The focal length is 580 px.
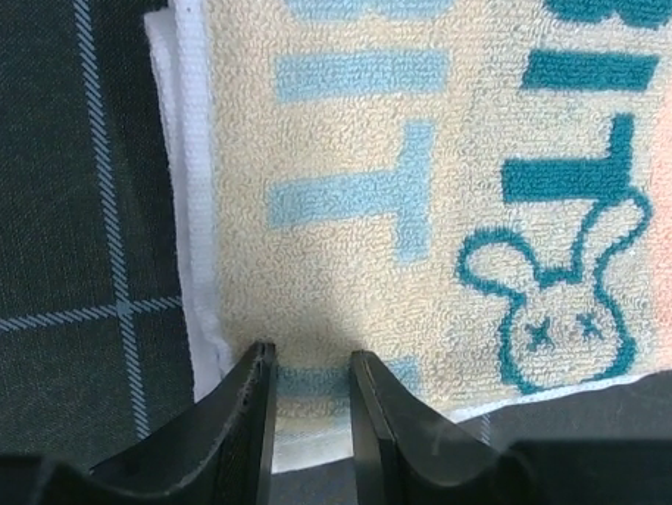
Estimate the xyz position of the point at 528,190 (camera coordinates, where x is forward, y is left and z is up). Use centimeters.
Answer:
(15.1, -5.0, 1.6)

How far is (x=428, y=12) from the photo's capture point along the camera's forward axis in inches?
4.95

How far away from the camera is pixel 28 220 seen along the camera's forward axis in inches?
5.16

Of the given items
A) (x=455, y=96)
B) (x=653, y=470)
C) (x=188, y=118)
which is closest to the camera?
(x=653, y=470)

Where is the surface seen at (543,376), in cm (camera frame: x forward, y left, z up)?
(15.9, -5.8, -3.4)

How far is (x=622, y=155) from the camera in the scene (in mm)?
158

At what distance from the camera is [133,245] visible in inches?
5.50

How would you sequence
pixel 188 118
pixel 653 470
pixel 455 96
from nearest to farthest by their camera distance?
1. pixel 653 470
2. pixel 188 118
3. pixel 455 96

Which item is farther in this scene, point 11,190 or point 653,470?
point 11,190

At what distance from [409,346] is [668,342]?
8.1cm

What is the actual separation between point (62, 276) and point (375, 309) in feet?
0.249

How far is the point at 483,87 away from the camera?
0.137 meters

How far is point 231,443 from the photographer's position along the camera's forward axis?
0.273 feet

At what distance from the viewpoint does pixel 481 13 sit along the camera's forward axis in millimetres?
130

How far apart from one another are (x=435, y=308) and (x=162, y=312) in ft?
0.229

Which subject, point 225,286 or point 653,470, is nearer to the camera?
point 653,470

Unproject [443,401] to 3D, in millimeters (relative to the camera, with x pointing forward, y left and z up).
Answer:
(155, -29, -40)

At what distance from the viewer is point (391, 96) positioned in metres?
0.130

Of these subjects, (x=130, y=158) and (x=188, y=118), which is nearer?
(x=188, y=118)

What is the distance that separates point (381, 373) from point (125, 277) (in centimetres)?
6.7

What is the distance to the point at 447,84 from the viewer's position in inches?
5.28

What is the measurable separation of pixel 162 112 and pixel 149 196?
27 millimetres

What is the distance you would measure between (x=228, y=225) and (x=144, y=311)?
36 mm
